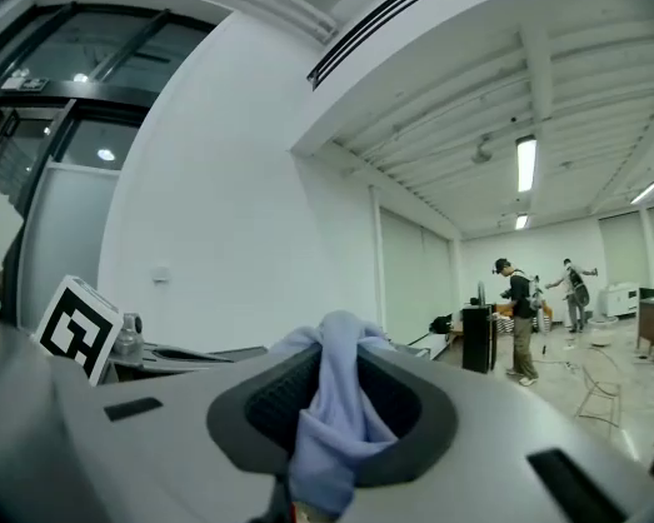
depth at point column 419, row 289: 3.23 meters.
less depth (point column 294, row 293 vs point column 198, row 248): Point column 198, row 248.
range to point column 440, row 169: 2.16 meters.
